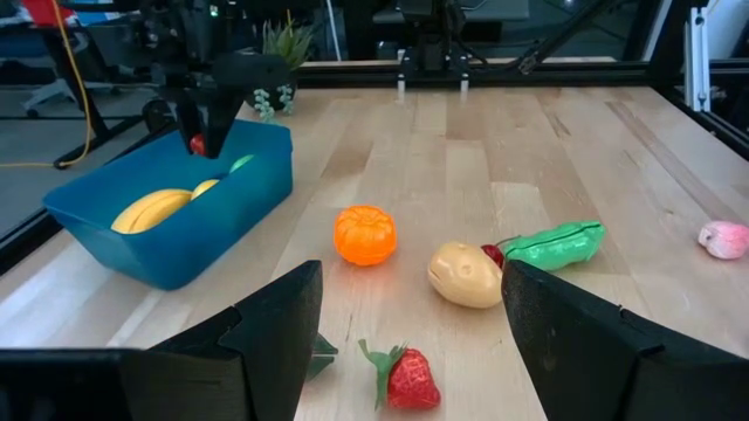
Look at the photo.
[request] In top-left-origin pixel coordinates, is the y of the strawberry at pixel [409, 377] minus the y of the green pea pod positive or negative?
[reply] positive
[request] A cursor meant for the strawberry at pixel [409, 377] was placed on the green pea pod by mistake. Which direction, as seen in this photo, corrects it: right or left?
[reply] left
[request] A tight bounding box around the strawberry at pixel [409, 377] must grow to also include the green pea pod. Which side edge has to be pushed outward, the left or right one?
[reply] right
